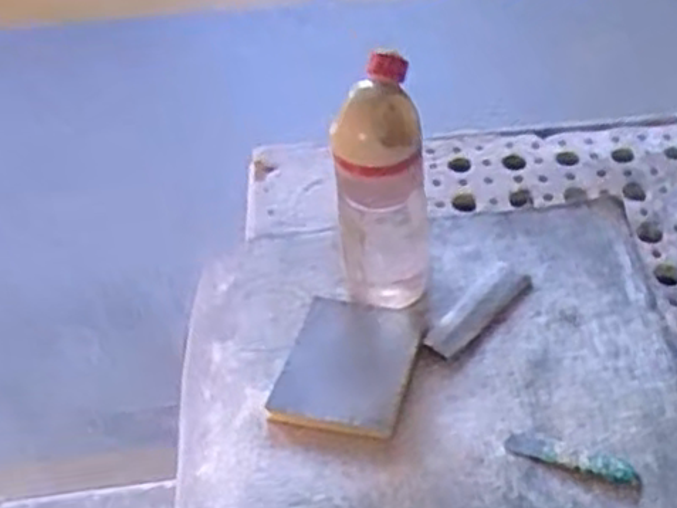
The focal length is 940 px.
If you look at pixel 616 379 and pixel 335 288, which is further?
pixel 335 288

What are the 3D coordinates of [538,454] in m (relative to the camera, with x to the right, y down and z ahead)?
(0.150, 0.151, 0.682)

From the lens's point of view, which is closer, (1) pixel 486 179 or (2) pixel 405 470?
(2) pixel 405 470

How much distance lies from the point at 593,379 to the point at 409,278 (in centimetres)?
19.0

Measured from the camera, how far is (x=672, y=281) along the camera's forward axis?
80.4cm

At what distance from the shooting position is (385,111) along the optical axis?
706 millimetres

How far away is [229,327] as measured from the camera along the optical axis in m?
0.85

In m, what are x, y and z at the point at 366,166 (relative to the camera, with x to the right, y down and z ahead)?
(0.022, -0.064, 0.705)

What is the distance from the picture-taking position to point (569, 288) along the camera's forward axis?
31.97 inches

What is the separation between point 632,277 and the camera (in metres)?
0.81

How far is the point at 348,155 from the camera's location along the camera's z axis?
2.343ft

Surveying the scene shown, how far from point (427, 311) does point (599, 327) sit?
5.80 inches

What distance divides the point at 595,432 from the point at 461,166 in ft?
1.24

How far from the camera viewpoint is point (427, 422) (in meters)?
0.72

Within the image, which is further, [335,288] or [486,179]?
[486,179]

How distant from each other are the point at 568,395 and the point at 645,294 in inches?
5.42

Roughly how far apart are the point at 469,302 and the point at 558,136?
0.928ft

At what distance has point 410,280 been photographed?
0.83m

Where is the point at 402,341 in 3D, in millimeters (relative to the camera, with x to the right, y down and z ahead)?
(53, 72, 763)

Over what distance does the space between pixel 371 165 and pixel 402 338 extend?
149 mm

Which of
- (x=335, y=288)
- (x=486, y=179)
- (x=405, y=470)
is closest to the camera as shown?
(x=405, y=470)

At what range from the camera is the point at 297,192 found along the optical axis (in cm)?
98.8

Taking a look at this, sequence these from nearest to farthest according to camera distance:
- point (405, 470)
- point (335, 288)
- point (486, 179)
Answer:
point (405, 470) < point (335, 288) < point (486, 179)
